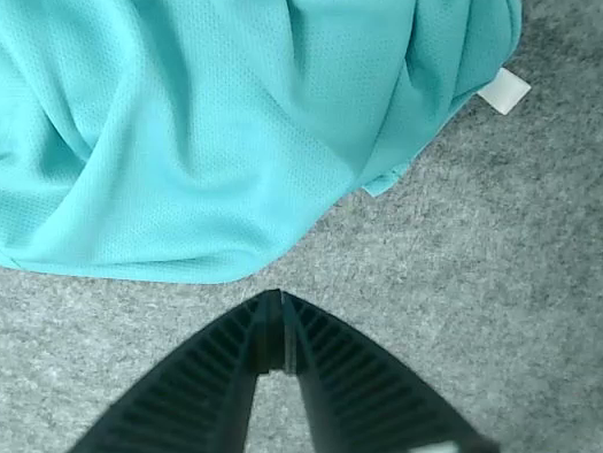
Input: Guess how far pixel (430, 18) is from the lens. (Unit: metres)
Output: 0.153
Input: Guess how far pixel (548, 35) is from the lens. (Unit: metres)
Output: 0.177
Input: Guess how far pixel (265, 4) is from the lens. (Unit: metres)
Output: 0.140
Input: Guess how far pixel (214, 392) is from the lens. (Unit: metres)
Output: 0.097
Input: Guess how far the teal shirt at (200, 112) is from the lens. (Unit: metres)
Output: 0.170
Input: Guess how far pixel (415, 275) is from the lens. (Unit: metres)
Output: 0.213
